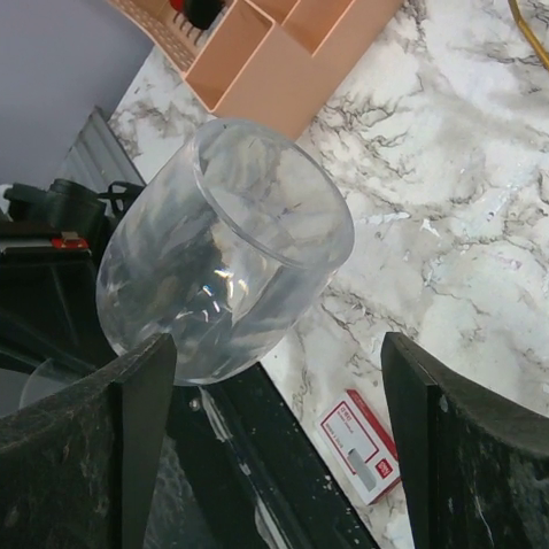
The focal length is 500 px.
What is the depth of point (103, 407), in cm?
9.5
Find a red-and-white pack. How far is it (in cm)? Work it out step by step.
Position in the image: (357, 439)
Opposite edges: (335, 405), (390, 490)
Apparent size = sqrt((390 - 335)^2 + (490 - 405)^2) = 101 px
Actual size: about 6.5 cm
Distance = focal length * actual size / apparent size = 500 * 6.5 / 101 = 32.2 cm
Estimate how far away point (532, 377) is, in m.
0.291
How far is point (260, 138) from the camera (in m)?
0.153
